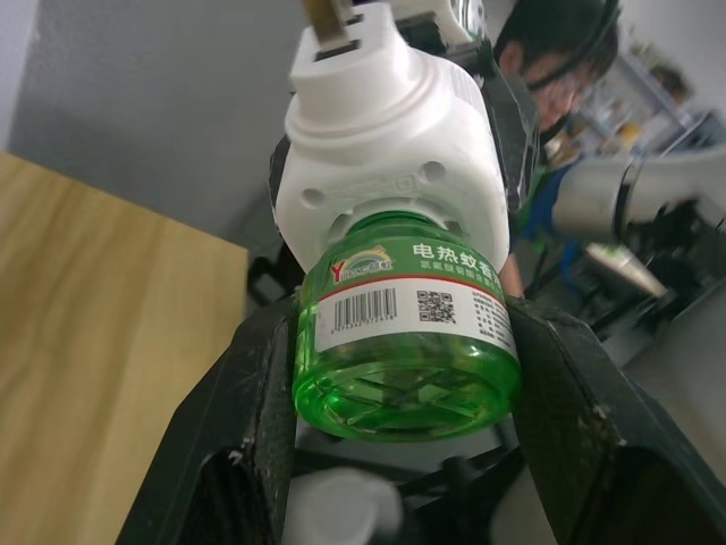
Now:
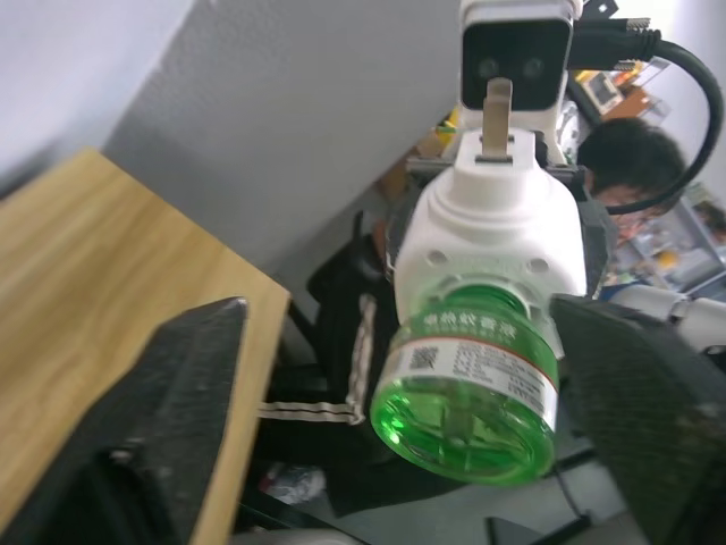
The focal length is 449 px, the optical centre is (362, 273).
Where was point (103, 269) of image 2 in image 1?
[33, 271]
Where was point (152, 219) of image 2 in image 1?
[76, 207]
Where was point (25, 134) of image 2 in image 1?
out of view
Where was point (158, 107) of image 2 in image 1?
[52, 82]
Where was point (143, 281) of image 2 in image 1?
[81, 273]
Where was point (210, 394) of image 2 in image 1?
on the gripper
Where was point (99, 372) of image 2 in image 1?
[54, 378]
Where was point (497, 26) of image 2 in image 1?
out of view
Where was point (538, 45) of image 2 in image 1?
out of view
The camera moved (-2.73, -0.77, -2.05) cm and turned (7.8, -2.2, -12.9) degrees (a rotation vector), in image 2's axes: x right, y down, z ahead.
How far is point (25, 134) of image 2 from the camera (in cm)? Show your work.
Match in image 1: out of view, so can't triangulate
Depth: about 35.7 cm
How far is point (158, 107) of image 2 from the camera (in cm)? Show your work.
Match in image 1: (52, 82)
Lens distortion: small
Without the rotation = (52, 82) rotated by (-7.8, 2.2, 12.9) degrees = (132, 97)
Shift in x = 132 - 158 = -26 px
Pixels from centre = 132 - 362 = -230 px
Depth = (focal length * move right - pixels from centre * move ahead) / shift = (449 * (-2.73) - (-230) * (-2.05)) / (-26) = (-1225.77 - 471.5) / (-26) = -1697.27 / (-26) = 65.3 cm
